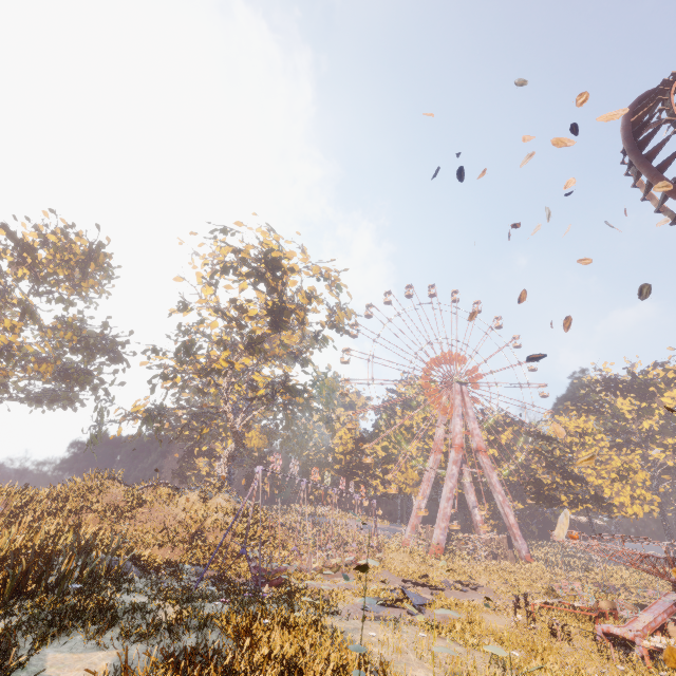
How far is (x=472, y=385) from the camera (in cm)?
6400

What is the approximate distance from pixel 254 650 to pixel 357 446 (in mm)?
57980

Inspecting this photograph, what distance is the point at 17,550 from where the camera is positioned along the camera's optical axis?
575 inches

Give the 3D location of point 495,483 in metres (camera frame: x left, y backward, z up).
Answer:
(-24.21, -51.81, -22.26)

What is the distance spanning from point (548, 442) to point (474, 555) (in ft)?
63.0

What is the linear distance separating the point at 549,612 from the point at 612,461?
3760cm

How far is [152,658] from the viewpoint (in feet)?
20.1

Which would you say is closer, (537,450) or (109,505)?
(109,505)

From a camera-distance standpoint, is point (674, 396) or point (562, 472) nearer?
point (562, 472)

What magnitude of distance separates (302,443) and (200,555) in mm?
27013

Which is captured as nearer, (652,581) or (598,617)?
(598,617)

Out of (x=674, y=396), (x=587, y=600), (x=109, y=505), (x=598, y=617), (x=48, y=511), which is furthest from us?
(x=674, y=396)

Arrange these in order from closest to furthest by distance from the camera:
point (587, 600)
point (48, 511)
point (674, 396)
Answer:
point (587, 600)
point (48, 511)
point (674, 396)

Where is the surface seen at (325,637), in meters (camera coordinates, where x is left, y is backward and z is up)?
(0.30, -8.48, -7.52)

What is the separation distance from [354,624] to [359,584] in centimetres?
1423

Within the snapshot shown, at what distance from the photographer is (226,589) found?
16.5m

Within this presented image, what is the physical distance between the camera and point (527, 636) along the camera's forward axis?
1331 centimetres

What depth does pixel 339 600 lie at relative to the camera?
1747 cm

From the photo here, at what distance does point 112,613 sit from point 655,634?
2006 centimetres

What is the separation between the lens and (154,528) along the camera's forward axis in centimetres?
2616

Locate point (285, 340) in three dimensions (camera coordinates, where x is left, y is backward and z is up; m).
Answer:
(5.70, -36.84, -0.29)

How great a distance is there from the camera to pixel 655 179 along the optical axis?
12242mm

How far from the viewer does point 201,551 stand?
25.1 metres
